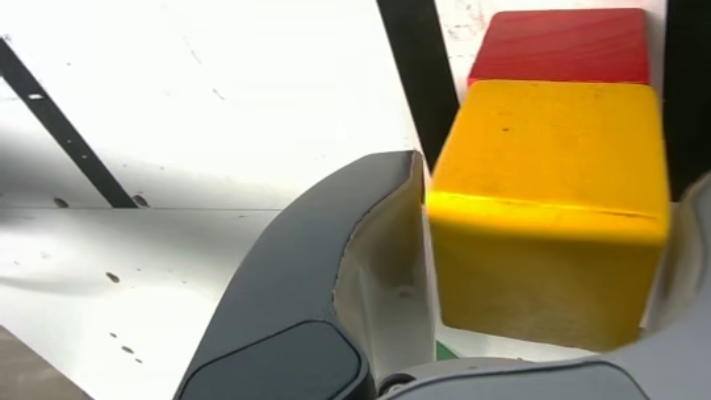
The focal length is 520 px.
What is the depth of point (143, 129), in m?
0.23
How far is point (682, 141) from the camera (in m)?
0.16
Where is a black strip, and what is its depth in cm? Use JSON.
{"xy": [109, 183], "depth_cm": 26.2}
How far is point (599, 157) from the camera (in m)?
0.09
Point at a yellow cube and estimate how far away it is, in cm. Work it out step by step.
Location: (547, 199)
Edge pixels: (427, 212), (667, 218)
Size in pixels = √((667 - 427)² + (218 - 212)²) = 240 px
Physical size ≈ 3.9 cm
Depth = focal length · physical size / size in pixels = 520 · 3.9 / 240 = 8.4 cm
